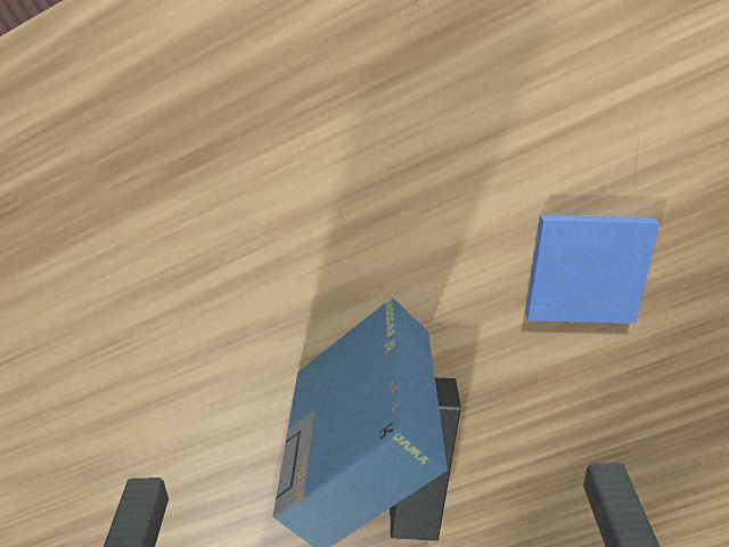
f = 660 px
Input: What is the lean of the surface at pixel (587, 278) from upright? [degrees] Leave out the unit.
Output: 90
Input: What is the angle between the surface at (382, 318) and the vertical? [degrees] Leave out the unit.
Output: 0
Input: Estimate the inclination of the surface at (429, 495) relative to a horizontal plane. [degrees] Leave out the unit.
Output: 0
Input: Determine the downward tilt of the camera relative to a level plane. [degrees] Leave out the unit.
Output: 63
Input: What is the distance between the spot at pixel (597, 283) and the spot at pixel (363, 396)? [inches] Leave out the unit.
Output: 4.3
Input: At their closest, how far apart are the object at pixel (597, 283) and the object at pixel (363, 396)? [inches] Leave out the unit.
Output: 1.7
